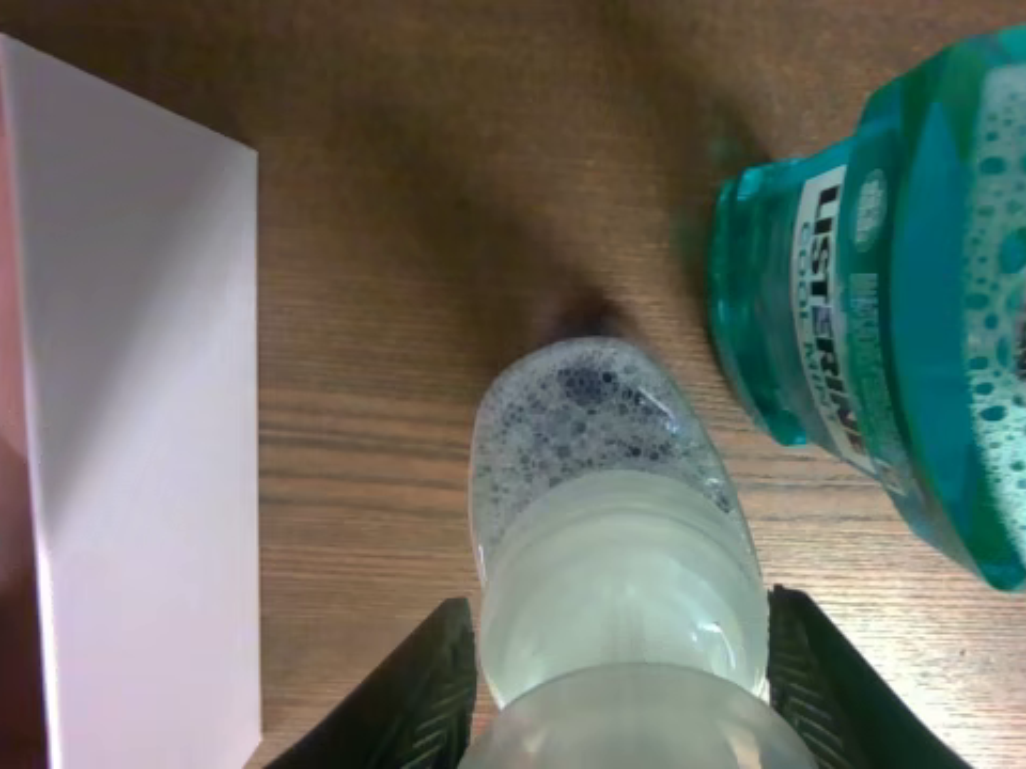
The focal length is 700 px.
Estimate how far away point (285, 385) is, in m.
0.212
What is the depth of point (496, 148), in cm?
20.6
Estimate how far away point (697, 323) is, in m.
0.216
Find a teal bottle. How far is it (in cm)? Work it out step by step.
Position in the image: (879, 242)
Edge pixels: (942, 549), (948, 49)
Size in pixels = √((948 − 942)² + (549 − 49)²) = 500 px
True size ≈ 6.9 cm
Distance from the camera = focal length × true size ÷ size in pixels = 700 × 6.9 ÷ 500 = 9.7 cm
